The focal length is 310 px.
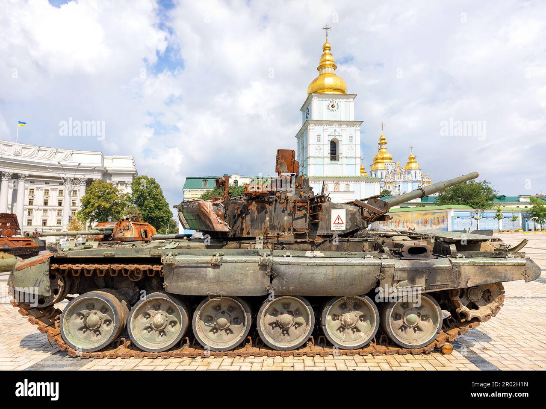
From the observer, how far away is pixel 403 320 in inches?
252

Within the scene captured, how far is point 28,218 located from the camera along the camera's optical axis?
60.6m

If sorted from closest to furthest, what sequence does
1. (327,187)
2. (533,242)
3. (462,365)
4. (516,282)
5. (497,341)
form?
(462,365) < (497,341) < (516,282) < (533,242) < (327,187)

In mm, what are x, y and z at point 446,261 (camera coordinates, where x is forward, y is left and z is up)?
(6184, -3485, -1138)

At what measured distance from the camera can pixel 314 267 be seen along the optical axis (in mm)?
5901

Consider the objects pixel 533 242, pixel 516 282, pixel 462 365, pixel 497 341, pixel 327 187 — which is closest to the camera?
pixel 462 365

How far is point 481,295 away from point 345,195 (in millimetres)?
48516

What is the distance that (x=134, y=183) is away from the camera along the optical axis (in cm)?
4066

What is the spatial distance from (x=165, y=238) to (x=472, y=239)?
819cm

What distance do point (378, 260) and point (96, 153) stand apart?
6962 centimetres

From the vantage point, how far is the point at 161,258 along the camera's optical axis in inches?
236

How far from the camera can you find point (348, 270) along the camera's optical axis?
5.92 m

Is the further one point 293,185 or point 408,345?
point 293,185

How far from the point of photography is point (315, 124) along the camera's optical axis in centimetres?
5443

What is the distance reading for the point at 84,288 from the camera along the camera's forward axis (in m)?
6.70

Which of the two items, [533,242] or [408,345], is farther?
[533,242]

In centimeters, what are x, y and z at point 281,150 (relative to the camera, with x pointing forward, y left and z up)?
(763, -20, 134)

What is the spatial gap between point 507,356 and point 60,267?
8.96 meters

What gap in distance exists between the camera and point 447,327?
266 inches

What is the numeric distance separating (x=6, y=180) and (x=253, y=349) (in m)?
68.8

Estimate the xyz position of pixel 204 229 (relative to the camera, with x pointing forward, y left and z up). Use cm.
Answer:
(714, 160, -58)

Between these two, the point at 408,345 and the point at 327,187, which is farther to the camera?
the point at 327,187

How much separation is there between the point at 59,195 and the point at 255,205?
70.5 meters
